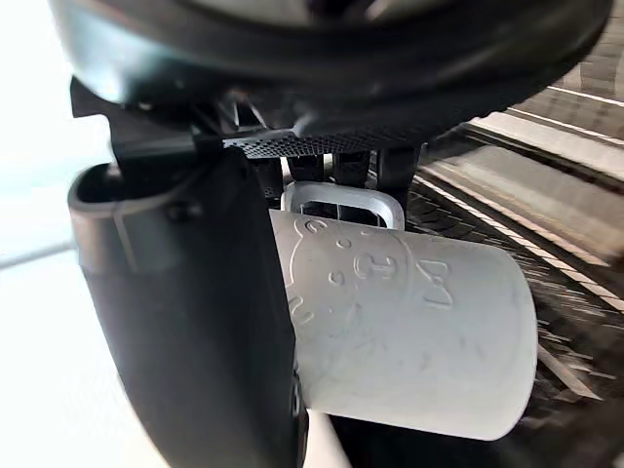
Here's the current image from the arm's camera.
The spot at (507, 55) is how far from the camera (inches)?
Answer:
1.7 in.
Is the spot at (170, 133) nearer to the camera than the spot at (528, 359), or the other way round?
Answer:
The spot at (170, 133).
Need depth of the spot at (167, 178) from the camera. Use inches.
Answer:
1.8 in.
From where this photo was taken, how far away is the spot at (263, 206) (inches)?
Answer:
2.4 in.
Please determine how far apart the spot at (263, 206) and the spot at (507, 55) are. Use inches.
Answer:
1.9 in.
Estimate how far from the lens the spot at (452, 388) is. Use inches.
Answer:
3.0 in.
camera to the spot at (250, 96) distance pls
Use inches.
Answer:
1.9 in.
